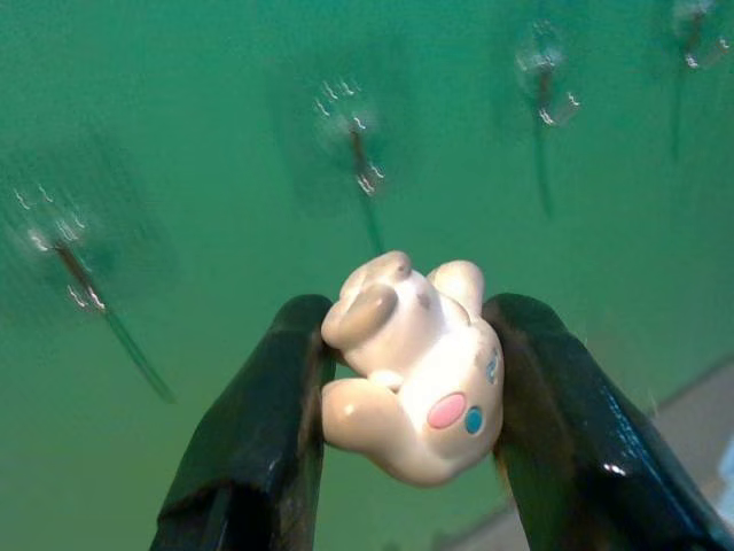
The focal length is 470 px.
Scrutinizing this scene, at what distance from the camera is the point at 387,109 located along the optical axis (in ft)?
0.572

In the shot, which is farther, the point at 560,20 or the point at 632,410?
the point at 560,20

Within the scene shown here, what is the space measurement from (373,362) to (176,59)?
11.5 cm

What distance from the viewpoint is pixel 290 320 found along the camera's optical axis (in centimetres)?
8.3

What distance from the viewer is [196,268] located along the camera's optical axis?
169 mm

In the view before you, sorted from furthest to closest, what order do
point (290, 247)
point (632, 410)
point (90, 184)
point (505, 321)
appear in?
1. point (290, 247)
2. point (90, 184)
3. point (505, 321)
4. point (632, 410)

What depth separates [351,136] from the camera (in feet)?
0.565

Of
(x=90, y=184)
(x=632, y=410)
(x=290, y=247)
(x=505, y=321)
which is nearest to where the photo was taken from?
(x=632, y=410)

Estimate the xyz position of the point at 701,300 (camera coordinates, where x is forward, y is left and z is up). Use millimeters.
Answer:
(358, -255, -20)

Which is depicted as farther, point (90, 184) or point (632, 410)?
point (90, 184)

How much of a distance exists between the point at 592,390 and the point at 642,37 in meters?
0.216

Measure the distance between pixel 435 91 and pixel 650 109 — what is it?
130 mm

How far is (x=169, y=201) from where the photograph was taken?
0.154 m

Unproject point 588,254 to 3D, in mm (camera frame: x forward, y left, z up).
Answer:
(265, -124, 11)

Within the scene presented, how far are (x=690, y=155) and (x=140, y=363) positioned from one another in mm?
305

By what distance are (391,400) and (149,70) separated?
4.80 inches

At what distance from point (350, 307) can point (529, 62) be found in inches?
6.40

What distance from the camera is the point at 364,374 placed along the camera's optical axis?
0.255ft

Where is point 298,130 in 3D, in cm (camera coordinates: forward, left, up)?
(16.2, 2.5, 5.0)

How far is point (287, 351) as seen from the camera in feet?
0.239

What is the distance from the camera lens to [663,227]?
288 millimetres

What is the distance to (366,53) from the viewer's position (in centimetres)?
16.2

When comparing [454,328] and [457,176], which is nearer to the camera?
[454,328]
